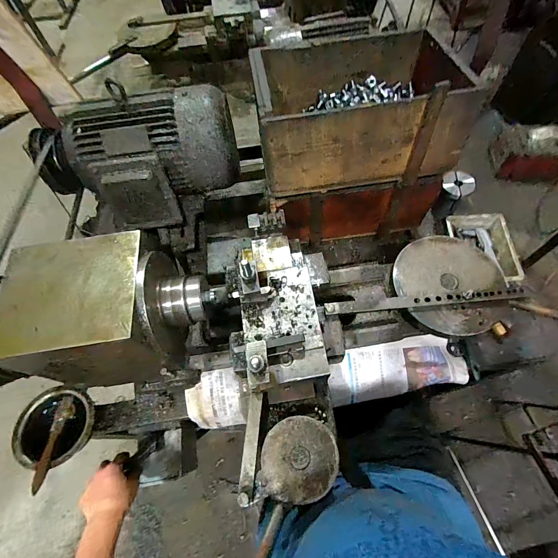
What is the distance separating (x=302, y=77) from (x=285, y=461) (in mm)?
701

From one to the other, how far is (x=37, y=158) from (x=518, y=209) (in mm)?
2074

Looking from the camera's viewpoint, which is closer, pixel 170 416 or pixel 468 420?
pixel 170 416

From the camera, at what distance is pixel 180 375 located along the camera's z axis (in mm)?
485

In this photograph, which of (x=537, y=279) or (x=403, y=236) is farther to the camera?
(x=537, y=279)

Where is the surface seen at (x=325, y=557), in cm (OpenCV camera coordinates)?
(4.5, 27.1, 27.9)

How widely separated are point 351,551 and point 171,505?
112.0 centimetres

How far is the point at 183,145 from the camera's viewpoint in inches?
22.37

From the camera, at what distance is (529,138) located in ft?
5.39

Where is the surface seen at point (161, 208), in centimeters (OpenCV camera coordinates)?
(-22.1, -13.2, 58.9)

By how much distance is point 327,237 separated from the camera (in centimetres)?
72.6

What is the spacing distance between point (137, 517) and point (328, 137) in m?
1.36

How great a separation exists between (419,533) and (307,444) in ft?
0.50

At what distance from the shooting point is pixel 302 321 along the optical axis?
0.44 m

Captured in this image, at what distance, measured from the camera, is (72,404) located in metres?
0.57

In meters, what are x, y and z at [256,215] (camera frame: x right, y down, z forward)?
(-0.041, -0.117, 0.571)

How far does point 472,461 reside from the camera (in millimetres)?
1113

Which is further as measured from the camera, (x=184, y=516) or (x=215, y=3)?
(x=184, y=516)

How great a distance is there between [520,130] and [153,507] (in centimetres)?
253.7

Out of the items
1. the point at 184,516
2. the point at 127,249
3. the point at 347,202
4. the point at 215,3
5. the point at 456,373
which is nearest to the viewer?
the point at 127,249

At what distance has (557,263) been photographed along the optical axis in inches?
59.94

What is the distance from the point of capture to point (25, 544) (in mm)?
1158

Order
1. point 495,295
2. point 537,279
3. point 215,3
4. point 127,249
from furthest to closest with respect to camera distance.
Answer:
point 537,279 → point 215,3 → point 495,295 → point 127,249
